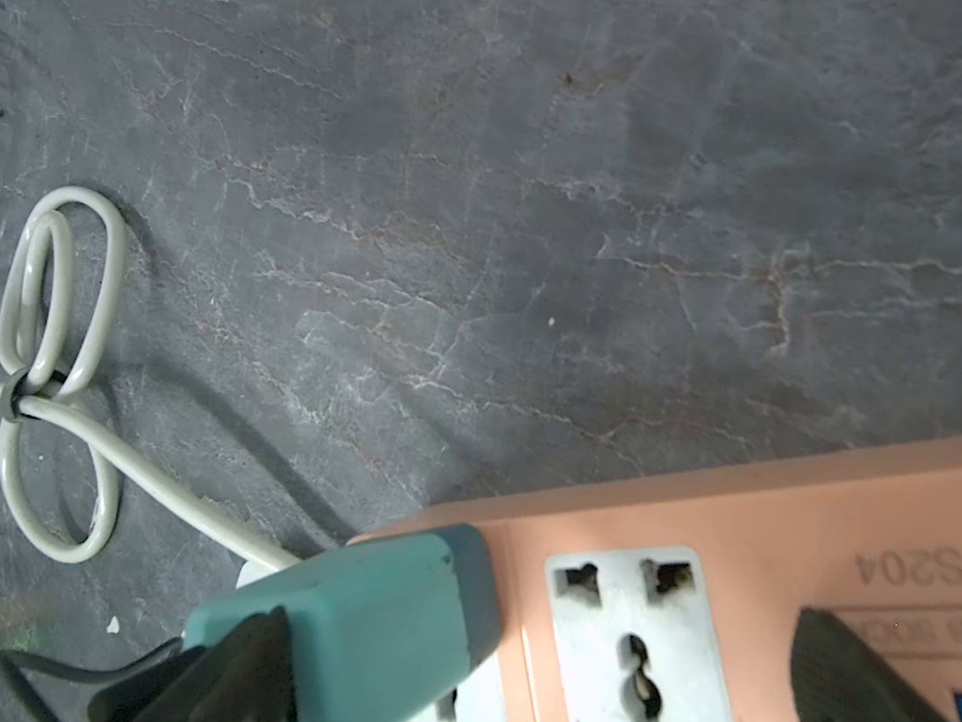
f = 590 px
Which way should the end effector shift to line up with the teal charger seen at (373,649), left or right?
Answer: Hmm, left.
